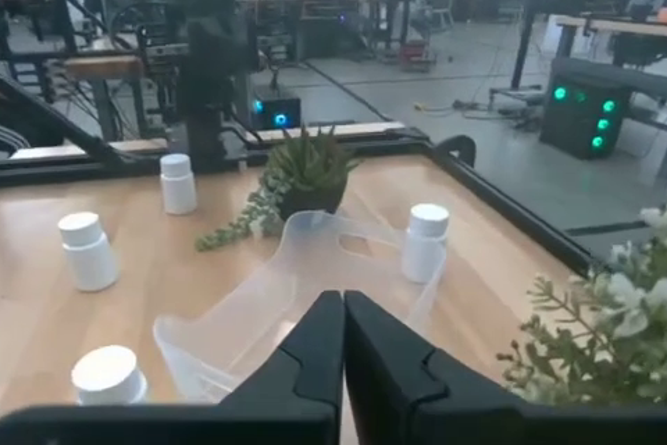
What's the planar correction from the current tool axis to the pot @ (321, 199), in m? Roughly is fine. Right by 0.01m, down by 0.08m
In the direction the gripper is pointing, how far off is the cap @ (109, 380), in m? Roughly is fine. 0.12m
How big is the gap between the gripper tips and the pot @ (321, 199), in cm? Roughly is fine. 42cm
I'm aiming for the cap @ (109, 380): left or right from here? Left
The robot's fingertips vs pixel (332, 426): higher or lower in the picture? Higher
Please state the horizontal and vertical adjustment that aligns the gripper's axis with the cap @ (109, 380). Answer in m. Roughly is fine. Left by 0.12m, down by 0.11m
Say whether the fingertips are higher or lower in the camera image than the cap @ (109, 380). Higher
